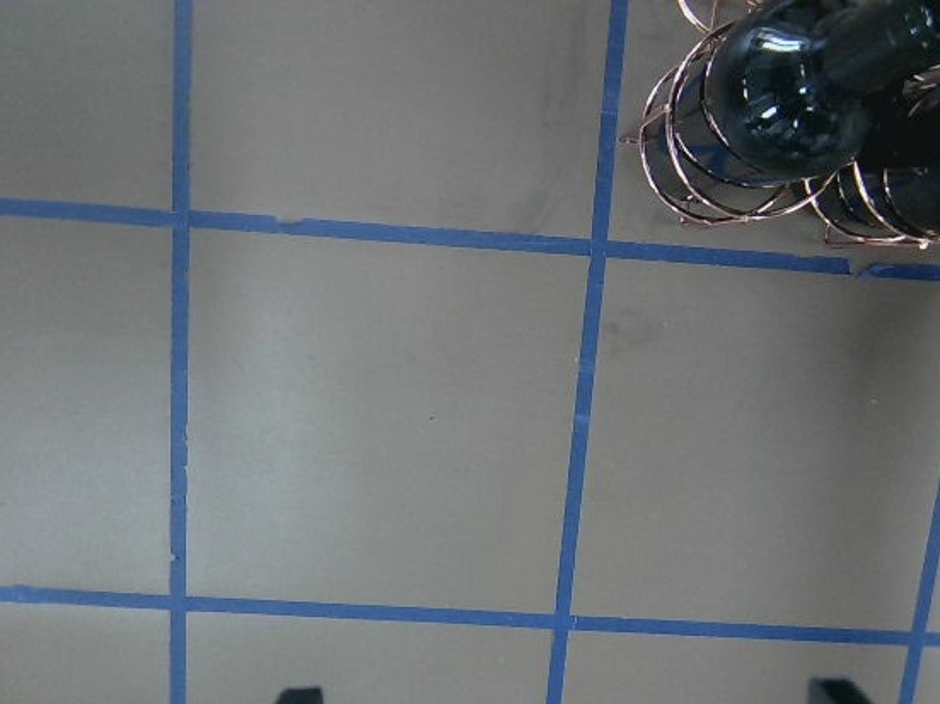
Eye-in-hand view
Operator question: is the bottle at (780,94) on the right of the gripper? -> Yes
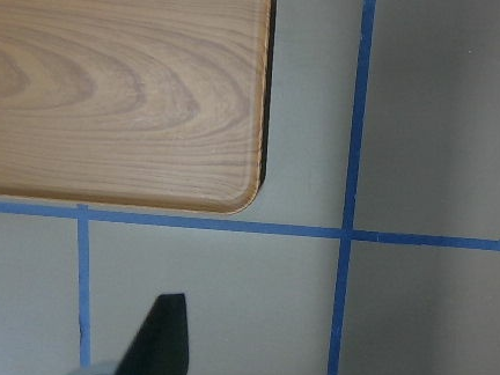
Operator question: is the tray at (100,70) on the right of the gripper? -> No
